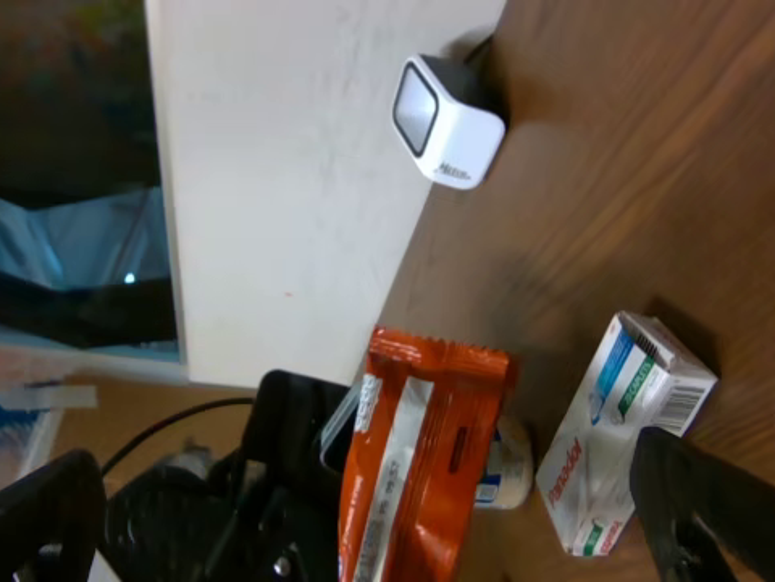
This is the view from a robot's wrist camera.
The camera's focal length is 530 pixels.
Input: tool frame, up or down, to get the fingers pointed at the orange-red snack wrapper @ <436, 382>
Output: Go down.
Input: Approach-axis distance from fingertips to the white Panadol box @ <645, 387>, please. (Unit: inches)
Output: 4.8 inches along the approach axis.
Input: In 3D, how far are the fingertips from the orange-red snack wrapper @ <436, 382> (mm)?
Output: About 84 millimeters straight-line.
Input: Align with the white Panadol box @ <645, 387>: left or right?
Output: Easy: right.
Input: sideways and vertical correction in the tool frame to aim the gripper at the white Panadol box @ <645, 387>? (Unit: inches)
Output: Go 5.0 inches right and 2.6 inches down.
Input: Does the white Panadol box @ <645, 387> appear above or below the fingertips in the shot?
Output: In the shot, the white Panadol box @ <645, 387> is above the fingertips.
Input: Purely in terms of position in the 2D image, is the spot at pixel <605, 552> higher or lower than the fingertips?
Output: In the 2D image, the spot at pixel <605, 552> appears lower than the fingertips.
